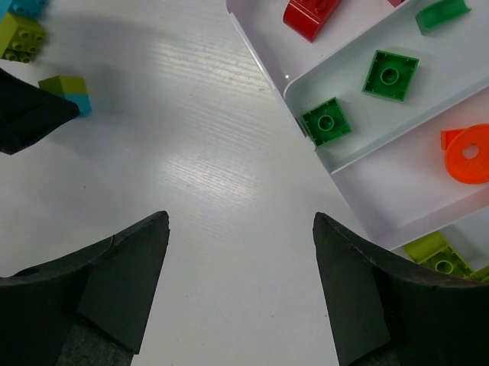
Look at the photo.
Sweeping your eyes across from the right edge, would the white tray seen at (359, 191) be seen before or after the midpoint?
Answer: before
Which half of the picture (right or left) would you mask so that the part of the white tray seen at (359, 191) stays visible?
Answer: left
